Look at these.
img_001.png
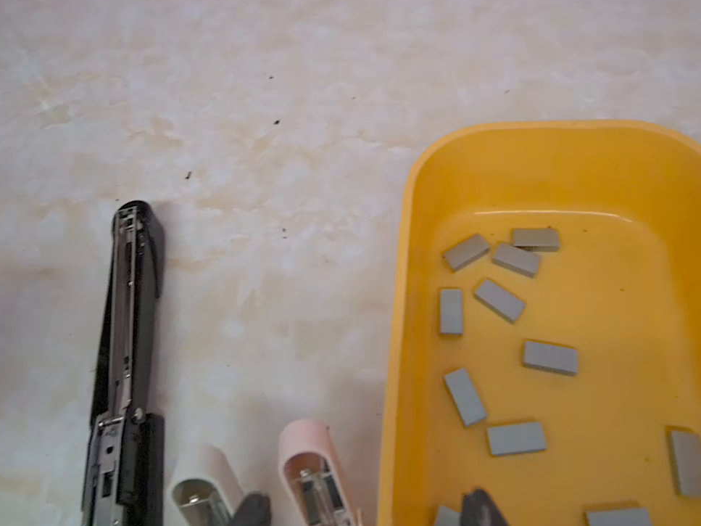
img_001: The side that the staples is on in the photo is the right.
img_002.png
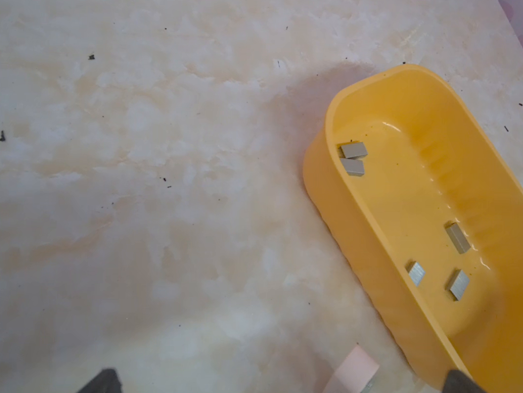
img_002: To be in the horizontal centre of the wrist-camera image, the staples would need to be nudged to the left.
